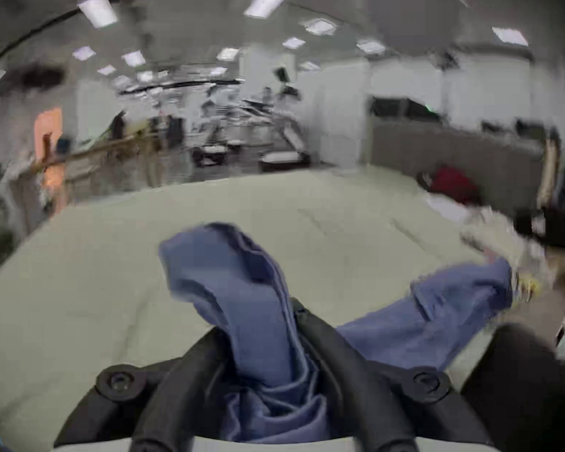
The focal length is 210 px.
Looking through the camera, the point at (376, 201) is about 71.4 centimetres away.
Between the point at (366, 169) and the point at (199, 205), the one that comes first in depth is the point at (199, 205).
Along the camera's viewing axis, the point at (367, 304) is 31.2 centimetres out.
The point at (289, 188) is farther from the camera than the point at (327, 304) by 58.1 centimetres.
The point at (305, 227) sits 56.6 centimetres from the camera.
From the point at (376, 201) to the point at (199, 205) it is 67.6 centimetres.
